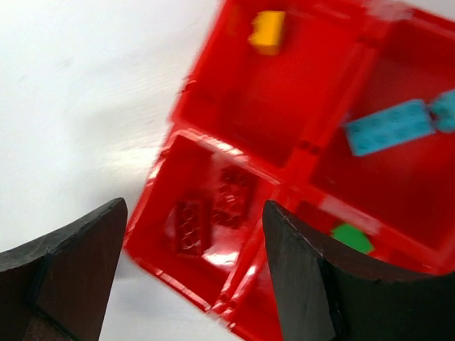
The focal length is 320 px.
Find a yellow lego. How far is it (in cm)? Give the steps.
Position in the image: (266, 37)
Edge pixels: (262, 54), (270, 11)
Size in pixels = √((270 - 262)² + (54 - 11)²) = 44 px
Actual size ≈ 4.0 cm
Distance = focal length × actual size / size in pixels = 320 × 4.0 / 44 = 29.1 cm
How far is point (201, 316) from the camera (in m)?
0.376
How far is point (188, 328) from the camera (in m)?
0.382
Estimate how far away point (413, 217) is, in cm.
28.9
